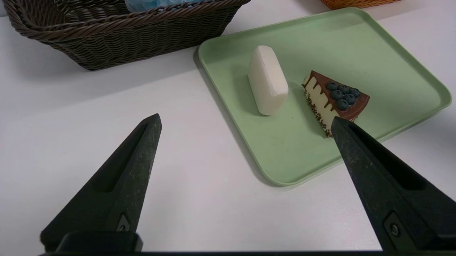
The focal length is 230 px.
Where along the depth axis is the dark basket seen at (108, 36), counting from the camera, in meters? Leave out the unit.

0.280

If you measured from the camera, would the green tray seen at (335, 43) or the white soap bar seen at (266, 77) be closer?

white soap bar

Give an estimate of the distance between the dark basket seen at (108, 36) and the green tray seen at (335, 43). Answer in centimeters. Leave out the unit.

38.7

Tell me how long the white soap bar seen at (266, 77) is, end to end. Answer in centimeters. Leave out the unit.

9.1

